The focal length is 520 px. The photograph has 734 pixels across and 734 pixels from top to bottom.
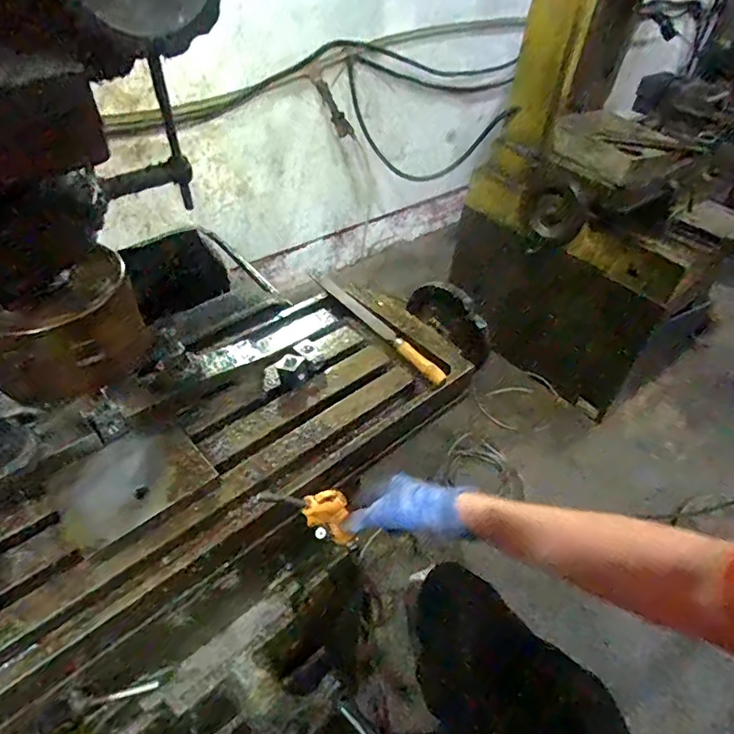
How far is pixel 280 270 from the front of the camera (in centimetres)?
211.0

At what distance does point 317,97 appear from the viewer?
1.73 metres

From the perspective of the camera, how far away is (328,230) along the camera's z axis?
89.46 inches

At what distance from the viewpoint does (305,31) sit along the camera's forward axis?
67.28 inches

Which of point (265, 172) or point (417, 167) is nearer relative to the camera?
point (265, 172)

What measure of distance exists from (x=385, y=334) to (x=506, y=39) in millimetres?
2015

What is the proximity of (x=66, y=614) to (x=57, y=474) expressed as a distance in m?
0.14

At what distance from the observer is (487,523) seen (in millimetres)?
478

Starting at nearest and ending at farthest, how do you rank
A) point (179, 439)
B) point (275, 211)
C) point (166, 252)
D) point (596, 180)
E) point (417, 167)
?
point (179, 439), point (166, 252), point (596, 180), point (275, 211), point (417, 167)

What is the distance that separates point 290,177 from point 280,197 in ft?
0.27

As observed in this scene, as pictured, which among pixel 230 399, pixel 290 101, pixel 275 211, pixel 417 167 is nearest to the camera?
pixel 230 399

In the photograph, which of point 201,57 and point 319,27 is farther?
point 319,27

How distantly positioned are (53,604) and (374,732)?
0.37 metres

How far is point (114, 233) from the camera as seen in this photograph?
5.269 ft

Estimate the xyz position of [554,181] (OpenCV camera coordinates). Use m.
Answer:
(0.452, -0.446, 1.255)

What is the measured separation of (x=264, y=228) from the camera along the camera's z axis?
1987mm

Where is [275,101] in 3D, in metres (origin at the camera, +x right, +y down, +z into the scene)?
(-0.295, -0.853, 1.670)

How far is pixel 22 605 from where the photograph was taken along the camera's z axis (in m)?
0.43

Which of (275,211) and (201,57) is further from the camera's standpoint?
(275,211)

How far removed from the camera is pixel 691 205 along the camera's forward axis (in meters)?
1.32

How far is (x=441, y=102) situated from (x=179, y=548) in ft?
7.34

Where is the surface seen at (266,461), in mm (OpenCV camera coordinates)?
(-104, 98, 540)

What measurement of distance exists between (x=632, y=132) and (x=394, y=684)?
53.34 inches
